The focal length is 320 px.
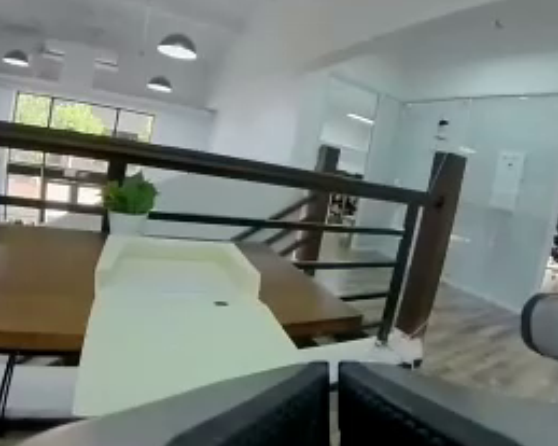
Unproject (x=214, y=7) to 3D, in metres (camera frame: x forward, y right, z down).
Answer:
(4.510, -1.097, -3.321)

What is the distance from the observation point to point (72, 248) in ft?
2.561

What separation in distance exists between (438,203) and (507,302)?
2.170 meters

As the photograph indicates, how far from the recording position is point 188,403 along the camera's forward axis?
79 mm

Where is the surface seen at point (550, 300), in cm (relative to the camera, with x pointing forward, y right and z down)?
(9.5, 10.0, 3.1)

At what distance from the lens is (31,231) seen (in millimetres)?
828

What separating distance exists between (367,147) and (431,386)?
468.2cm

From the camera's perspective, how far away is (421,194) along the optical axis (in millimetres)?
1593

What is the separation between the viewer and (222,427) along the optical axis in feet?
0.223

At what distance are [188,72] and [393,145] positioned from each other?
4.034m

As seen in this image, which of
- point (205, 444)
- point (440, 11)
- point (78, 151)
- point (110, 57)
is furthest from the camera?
point (110, 57)

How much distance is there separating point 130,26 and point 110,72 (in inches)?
37.06

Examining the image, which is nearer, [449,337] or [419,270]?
[419,270]

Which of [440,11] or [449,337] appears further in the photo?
[449,337]

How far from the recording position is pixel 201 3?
4.404 m

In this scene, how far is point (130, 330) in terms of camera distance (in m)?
0.490

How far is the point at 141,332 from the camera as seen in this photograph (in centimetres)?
49.0

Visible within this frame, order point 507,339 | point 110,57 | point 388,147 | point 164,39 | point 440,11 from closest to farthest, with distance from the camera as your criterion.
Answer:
point 440,11
point 507,339
point 164,39
point 388,147
point 110,57

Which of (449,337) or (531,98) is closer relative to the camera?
(449,337)

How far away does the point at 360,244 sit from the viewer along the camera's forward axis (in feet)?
13.825

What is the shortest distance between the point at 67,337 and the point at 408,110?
15.860 feet

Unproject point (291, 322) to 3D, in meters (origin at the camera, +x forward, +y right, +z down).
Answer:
(0.614, 0.022, 0.191)

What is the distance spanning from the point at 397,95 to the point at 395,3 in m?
2.351
